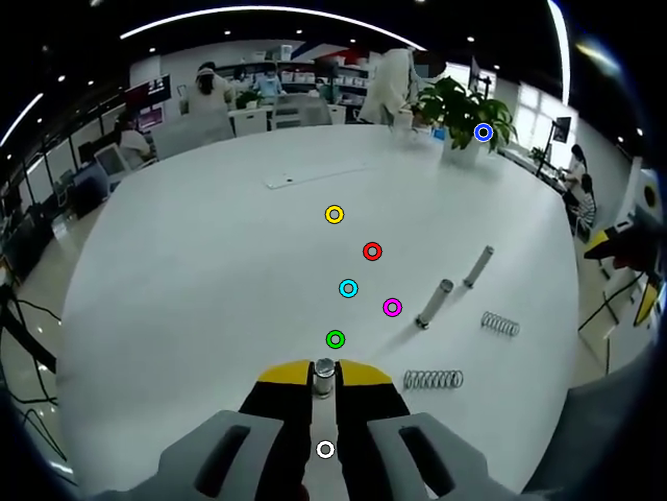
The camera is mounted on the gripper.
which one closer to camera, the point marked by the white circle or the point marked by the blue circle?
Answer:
the point marked by the white circle
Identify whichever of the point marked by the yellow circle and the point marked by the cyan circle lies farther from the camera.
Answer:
the point marked by the yellow circle
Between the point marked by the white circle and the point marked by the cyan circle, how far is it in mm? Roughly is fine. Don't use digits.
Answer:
one hundred fifty-seven millimetres
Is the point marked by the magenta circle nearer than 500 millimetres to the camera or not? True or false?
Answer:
true
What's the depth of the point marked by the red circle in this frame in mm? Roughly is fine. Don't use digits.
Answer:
two hundred seventy-four millimetres
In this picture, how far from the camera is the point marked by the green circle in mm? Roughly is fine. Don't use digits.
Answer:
one hundred eighty-five millimetres
